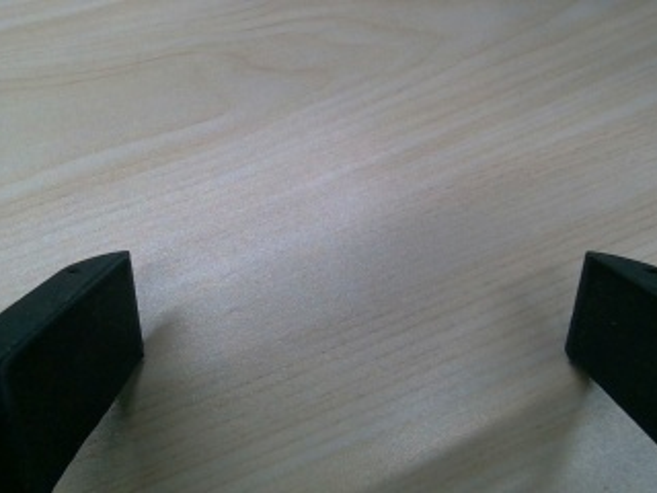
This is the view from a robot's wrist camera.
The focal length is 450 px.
Could you figure out which of pixel (506, 144) and pixel (298, 465) is farther away?

Pixel (506, 144), I'd say.

Give the depth of pixel (216, 465) relative to the camera.

Roughly 9.9 centimeters.

How far does the camera sit from pixel (247, 126)?

Pixel (247, 126) sits about 14.2 centimeters away.

Distance of pixel (495, 261) from the lens?

It's about 12.6 centimeters away.

what depth is pixel (173, 395) at

10.0 centimeters.

Camera distance of pixel (635, 229)?

Roughly 13.4 centimeters from the viewpoint.

